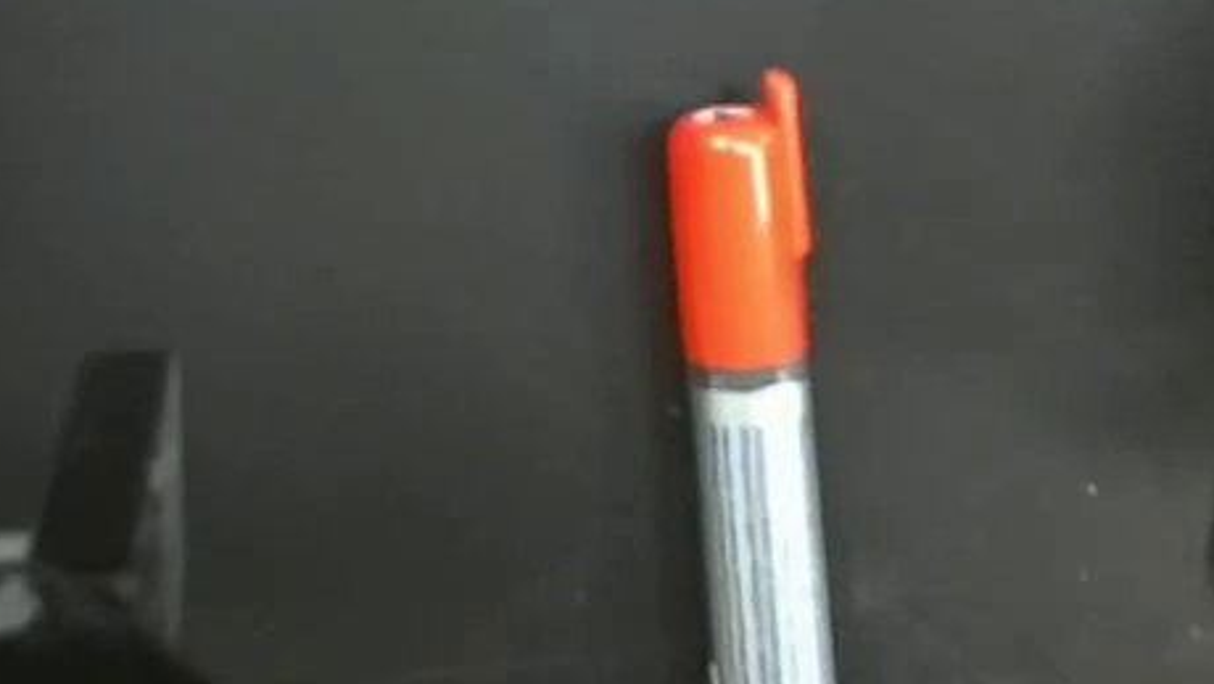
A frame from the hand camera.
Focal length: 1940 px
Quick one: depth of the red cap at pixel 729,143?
27.5 cm.

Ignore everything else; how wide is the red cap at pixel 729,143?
2.0 cm.

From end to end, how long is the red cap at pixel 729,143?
3.9 cm.

